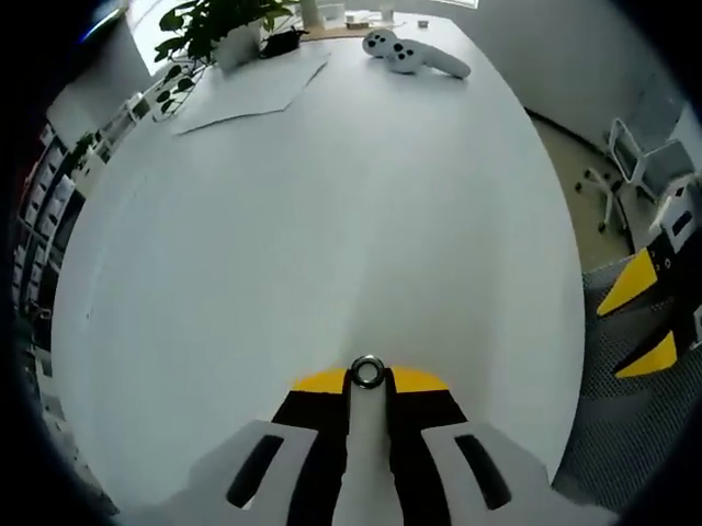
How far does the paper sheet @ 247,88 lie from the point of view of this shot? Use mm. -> 283
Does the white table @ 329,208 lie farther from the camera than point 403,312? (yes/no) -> Yes
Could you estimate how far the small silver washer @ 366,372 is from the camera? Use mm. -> 123
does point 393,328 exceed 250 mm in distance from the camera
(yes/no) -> No
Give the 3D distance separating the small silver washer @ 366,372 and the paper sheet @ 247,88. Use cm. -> 46.4
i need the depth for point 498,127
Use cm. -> 19.6
